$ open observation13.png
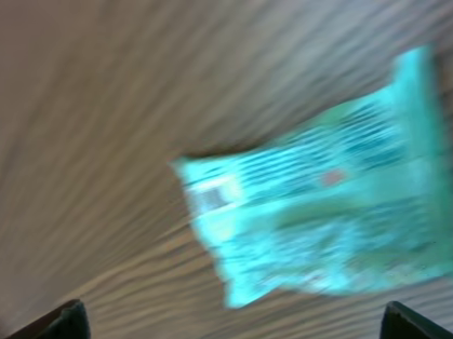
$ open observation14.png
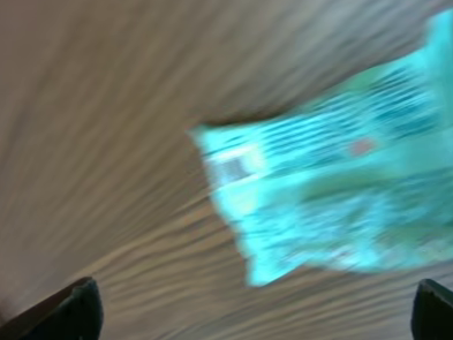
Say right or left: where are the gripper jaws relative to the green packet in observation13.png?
Left
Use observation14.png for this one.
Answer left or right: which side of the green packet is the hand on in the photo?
Left
